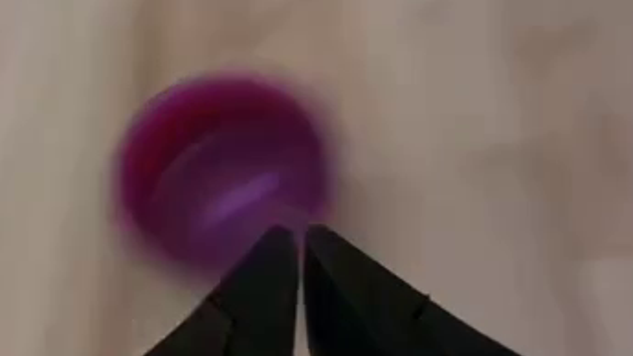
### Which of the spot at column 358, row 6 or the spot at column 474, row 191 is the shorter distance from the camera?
spot at column 474, row 191

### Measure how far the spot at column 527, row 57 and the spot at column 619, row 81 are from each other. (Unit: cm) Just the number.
5.6

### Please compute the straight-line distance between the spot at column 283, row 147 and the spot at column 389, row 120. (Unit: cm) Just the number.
8.0

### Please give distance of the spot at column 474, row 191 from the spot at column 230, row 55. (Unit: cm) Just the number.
18.9

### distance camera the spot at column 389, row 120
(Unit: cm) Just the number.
38.6

